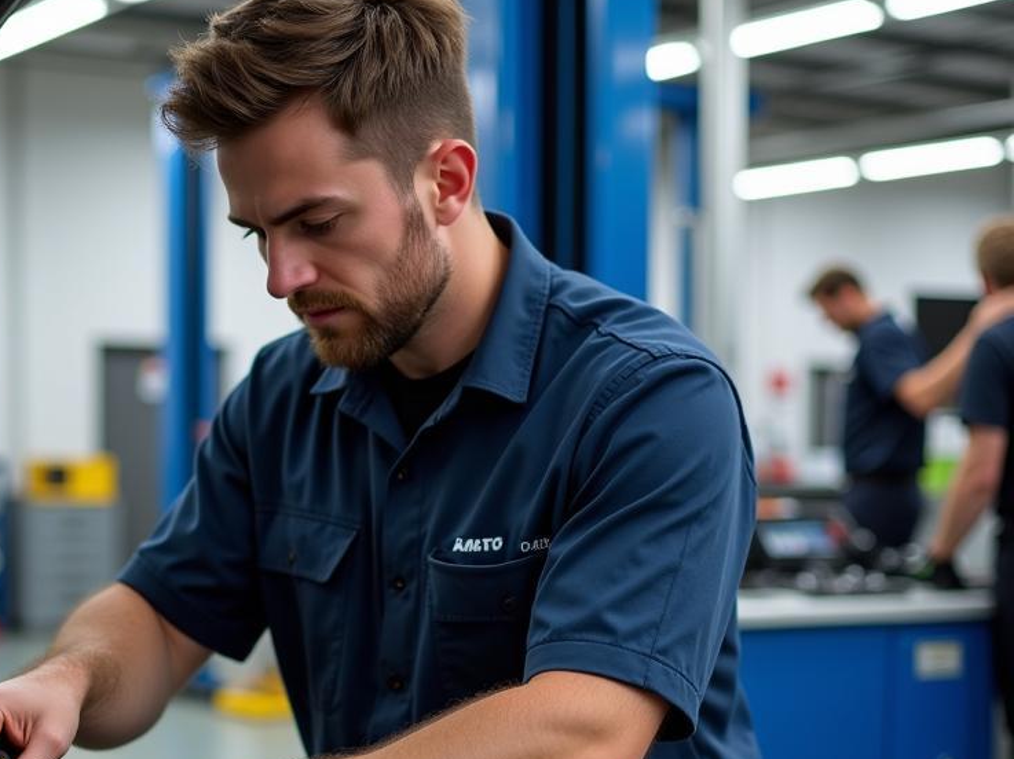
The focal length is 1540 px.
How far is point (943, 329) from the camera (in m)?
5.46
